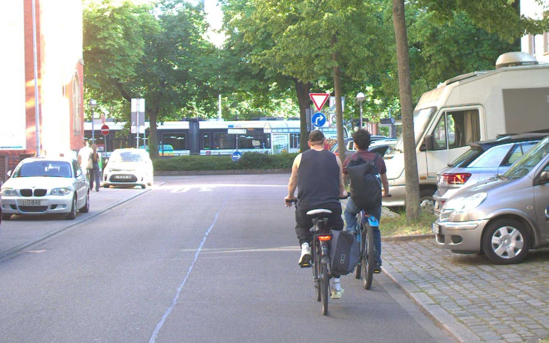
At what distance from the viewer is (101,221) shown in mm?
26792

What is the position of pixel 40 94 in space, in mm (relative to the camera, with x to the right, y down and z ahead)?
(-8647, -2855, 43760)

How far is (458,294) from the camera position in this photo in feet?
40.8

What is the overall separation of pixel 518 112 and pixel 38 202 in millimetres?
10938

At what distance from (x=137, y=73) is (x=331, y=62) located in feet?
87.1

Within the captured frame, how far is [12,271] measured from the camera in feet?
53.2

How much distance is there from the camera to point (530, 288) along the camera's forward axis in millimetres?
12732

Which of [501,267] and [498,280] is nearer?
[498,280]

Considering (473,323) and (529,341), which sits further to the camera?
(473,323)

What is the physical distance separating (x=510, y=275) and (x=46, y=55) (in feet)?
98.3

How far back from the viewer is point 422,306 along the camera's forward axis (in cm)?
1203

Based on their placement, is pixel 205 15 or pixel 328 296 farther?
pixel 205 15

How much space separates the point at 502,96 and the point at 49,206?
10.5 metres

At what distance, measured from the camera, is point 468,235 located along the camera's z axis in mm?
14517

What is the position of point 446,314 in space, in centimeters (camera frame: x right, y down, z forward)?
(162, 134, 1118)

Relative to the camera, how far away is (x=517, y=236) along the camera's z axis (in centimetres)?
1450

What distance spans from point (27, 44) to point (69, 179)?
17.8 m

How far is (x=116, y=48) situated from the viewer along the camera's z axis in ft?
187

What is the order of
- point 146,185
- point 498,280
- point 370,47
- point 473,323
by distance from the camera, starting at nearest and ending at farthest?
point 473,323 < point 498,280 < point 370,47 < point 146,185

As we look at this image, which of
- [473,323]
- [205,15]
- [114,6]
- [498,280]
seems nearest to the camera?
[473,323]

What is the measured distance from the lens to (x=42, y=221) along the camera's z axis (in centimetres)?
2644

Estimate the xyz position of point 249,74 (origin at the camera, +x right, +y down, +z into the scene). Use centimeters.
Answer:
(-133, -517, 6337)

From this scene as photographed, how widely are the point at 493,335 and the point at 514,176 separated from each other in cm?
593
